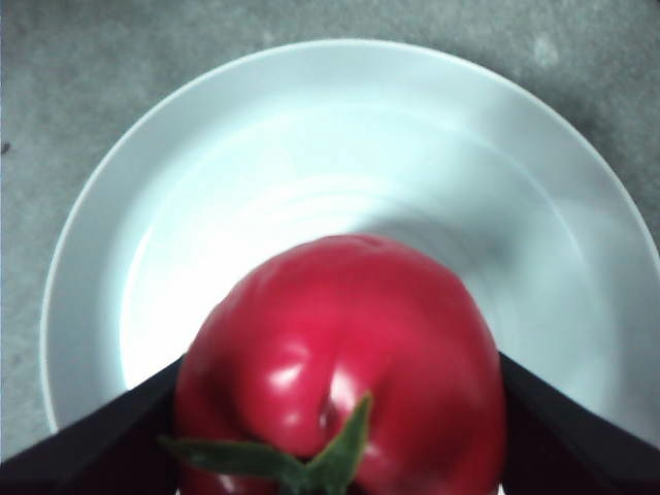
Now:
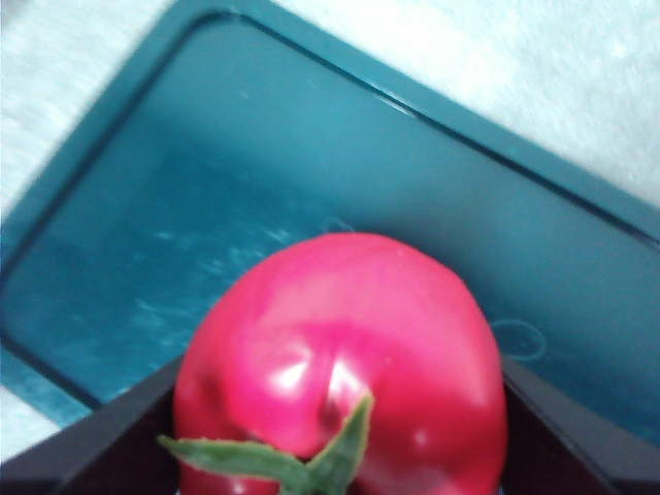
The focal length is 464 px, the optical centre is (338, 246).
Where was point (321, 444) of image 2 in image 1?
moved
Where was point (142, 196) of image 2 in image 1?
out of view
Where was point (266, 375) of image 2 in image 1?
moved
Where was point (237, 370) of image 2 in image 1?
moved
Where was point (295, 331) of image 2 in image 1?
moved
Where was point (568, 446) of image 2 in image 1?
on the gripper
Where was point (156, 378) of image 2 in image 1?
on the gripper
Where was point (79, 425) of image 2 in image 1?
on the gripper
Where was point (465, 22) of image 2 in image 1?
out of view
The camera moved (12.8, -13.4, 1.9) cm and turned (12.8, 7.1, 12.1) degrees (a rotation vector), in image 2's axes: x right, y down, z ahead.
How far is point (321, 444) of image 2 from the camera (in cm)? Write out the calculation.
Match in image 1: it moved, so can't triangulate
Depth by eye: about 6.7 cm
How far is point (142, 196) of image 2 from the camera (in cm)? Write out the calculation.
Match in image 1: out of view, so can't triangulate
Depth by eye: about 16.6 cm
